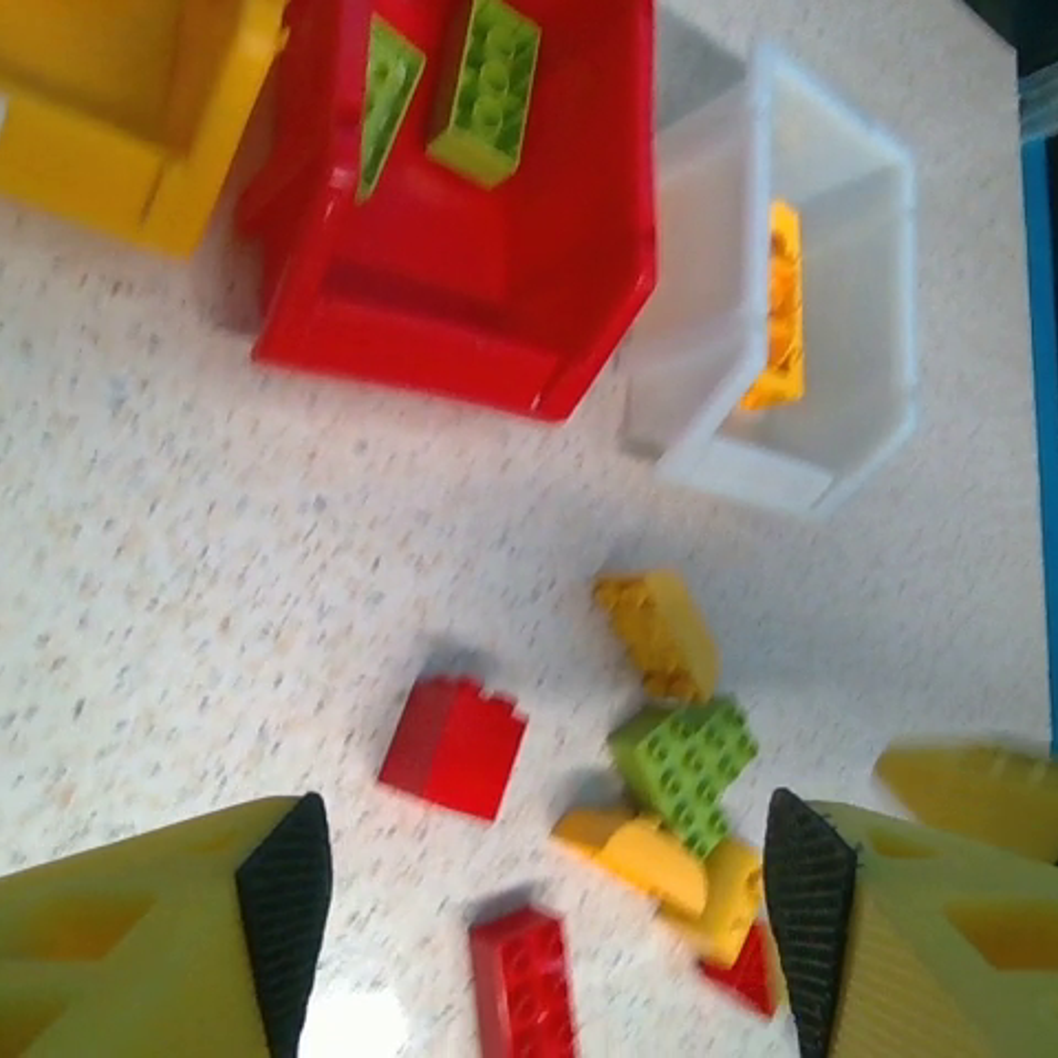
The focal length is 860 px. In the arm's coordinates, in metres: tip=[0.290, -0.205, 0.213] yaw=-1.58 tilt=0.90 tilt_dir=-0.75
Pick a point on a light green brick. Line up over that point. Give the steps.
Light green brick: pixel (490, 54)
Spot straight below the gripper: (107, 720)
Offset right in the picture ≈ 0.109 m
Offset up in the picture ≈ 0.246 m
Picture right, in the arm's axes = (cos(yaw), sin(yaw)) = (cos(-1.58), sin(-1.58)) = (-0.009, -1.000)
Picture up, in the arm's axes = (-sin(yaw), cos(yaw)) = (1.000, -0.009)
Move = offset right * picture right + offset up * picture up = 0.109 * (-0.009, -1.000) + 0.246 * (1.000, -0.009) = (0.245, -0.111) m
New position = tip + move = (0.290, -0.205) + (0.245, -0.111) = (0.535, -0.316) m
Distance to move = sqrt(0.245^2 + (-0.111)^2) = 0.269 m
Lined up to begin with (within 0.02 m)? 0.269 >= 0.02, so no
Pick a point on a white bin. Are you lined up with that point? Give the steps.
White bin: pixel (741, 170)
Spot straight below the gripper: (107, 720)
Offset right in the picture ≈ 0.199 m
Offset up in the picture ≈ 0.211 m
Picture right, in the arm's axes = (cos(yaw), sin(yaw)) = (cos(-1.58), sin(-1.58)) = (-0.009, -1.000)
Picture up, in the arm's axes = (-sin(yaw), cos(yaw)) = (1.000, -0.009)
Move = offset right * picture right + offset up * picture up = 0.199 * (-0.009, -1.000) + 0.211 * (1.000, -0.009) = (0.209, -0.201) m
New position = tip + move = (0.290, -0.205) + (0.209, -0.201) = (0.499, -0.406) m
Distance to move = sqrt(0.209^2 + (-0.201)^2) = 0.290 m
Lined up (within 0.02 m)? 0.290 >= 0.02, so no
